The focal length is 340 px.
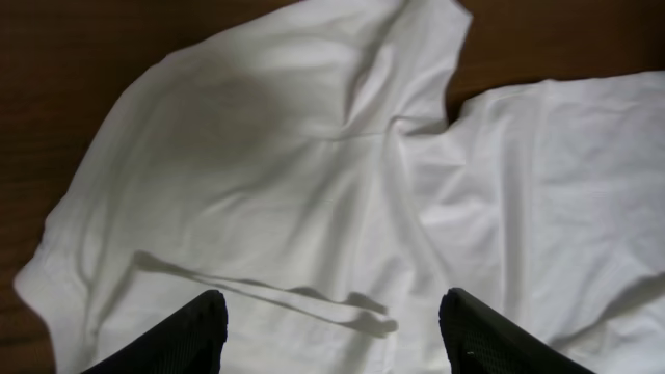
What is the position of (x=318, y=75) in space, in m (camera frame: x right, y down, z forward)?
(-0.012, -0.079, 0.238)

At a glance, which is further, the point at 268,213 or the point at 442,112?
the point at 442,112

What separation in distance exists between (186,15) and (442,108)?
19.3cm

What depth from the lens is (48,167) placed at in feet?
0.59

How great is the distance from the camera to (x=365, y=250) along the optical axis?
22.8 centimetres

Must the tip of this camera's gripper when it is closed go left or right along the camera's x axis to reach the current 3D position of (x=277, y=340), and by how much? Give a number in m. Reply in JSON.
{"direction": "left", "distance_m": 0.033}

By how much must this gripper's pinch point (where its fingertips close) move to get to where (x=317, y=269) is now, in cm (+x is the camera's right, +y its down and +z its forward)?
(-1.0, 1.9, 12.1)

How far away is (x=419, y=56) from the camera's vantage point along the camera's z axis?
26.7 cm

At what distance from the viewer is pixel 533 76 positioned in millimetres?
306

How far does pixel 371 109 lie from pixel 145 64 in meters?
0.15

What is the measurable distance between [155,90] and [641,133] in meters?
0.45

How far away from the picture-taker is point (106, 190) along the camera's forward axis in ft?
0.61

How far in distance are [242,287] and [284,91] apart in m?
0.13

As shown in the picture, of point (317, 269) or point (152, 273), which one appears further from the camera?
point (317, 269)

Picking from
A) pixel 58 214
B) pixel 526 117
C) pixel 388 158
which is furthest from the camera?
pixel 526 117

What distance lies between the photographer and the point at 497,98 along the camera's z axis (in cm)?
28.7

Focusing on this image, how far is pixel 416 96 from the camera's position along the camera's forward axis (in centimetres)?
26.1

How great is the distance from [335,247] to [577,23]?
13.34 inches

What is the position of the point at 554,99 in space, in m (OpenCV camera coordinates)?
(0.202, -0.082, 0.309)

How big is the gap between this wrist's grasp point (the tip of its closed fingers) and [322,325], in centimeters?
12.9

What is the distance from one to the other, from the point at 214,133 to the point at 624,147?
1.254 ft

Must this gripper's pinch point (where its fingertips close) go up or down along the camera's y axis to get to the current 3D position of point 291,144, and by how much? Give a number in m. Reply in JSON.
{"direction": "up", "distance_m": 0.062}

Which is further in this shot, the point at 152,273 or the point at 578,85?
the point at 578,85

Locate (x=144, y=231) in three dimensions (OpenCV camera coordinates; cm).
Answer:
(-10.7, 2.5, 18.9)

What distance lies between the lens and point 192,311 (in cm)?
7.7

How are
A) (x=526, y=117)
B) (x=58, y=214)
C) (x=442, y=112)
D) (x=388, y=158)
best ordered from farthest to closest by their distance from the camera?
(x=526, y=117) → (x=442, y=112) → (x=388, y=158) → (x=58, y=214)

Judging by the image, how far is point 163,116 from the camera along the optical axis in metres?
0.20
